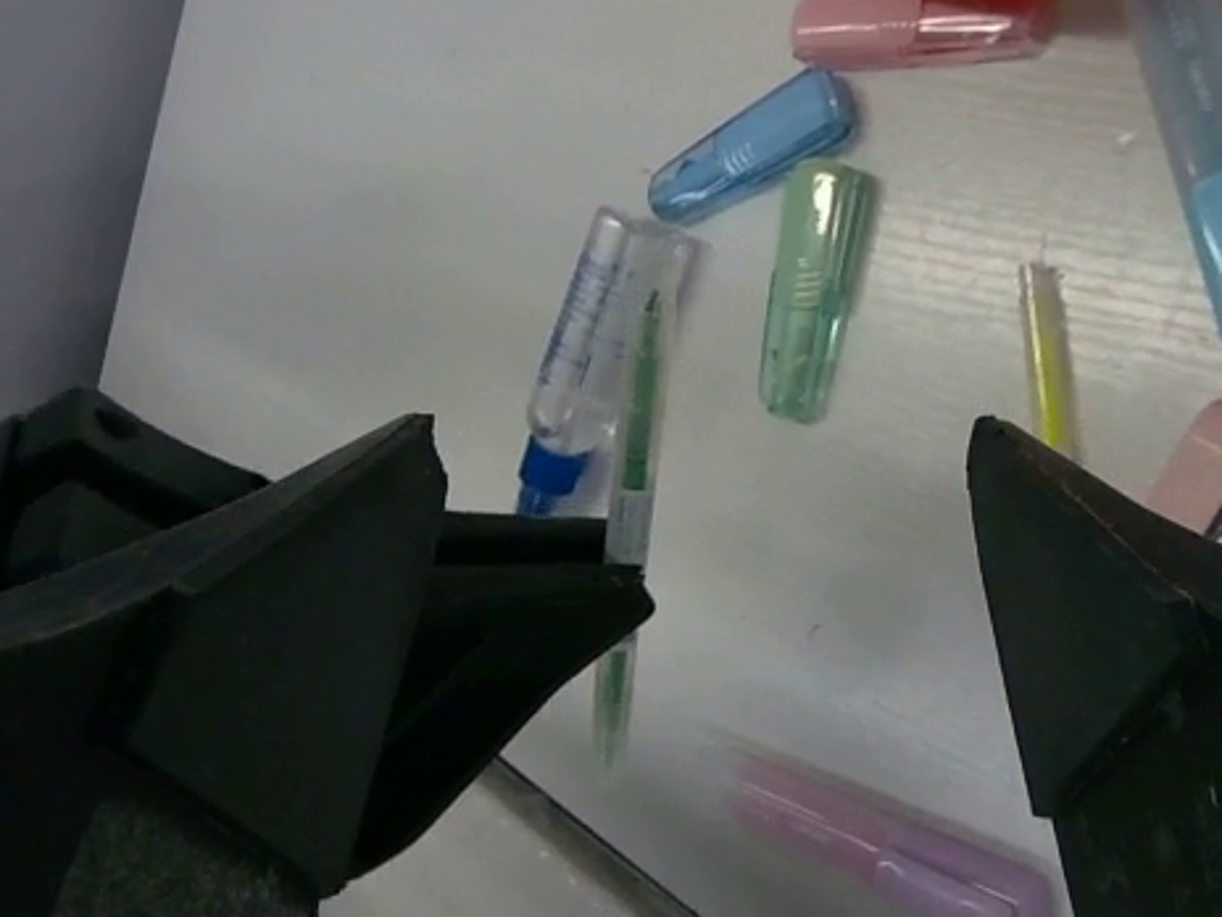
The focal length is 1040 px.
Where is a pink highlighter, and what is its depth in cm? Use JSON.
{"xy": [851, 27], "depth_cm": 33.1}
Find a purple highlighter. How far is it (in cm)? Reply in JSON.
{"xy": [986, 897], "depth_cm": 27.7}
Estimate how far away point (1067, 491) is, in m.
0.111
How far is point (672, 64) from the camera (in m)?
0.393
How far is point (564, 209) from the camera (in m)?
0.420
